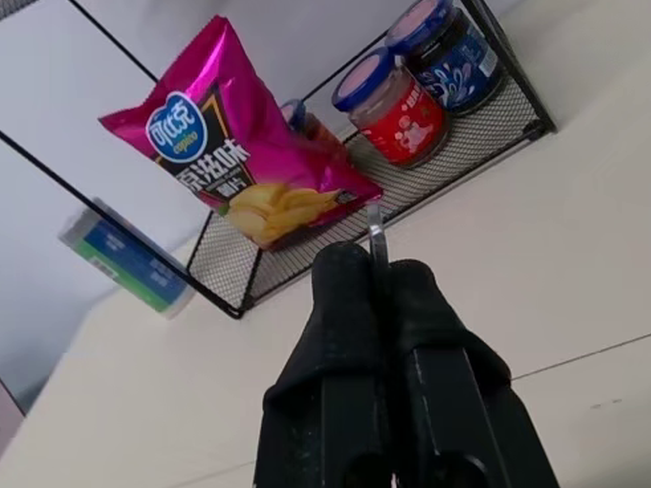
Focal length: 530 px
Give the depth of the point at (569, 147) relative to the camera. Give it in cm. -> 30.4cm
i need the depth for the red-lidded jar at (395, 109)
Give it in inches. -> 15.2in
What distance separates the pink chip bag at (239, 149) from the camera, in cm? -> 37.4cm
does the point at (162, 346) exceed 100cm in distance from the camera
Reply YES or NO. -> NO
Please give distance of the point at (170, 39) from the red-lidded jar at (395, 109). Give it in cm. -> 29.9cm
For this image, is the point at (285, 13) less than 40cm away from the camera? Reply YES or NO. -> NO
